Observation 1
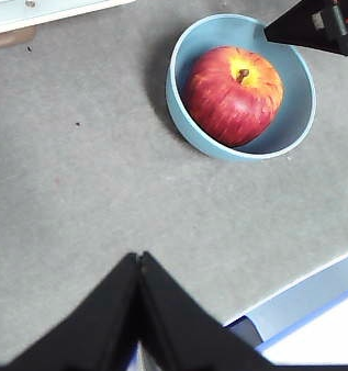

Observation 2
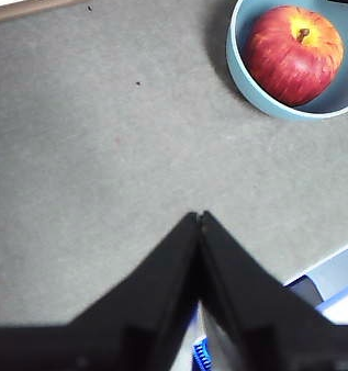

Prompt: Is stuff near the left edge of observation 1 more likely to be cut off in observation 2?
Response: No

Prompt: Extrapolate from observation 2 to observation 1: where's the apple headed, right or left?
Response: Left

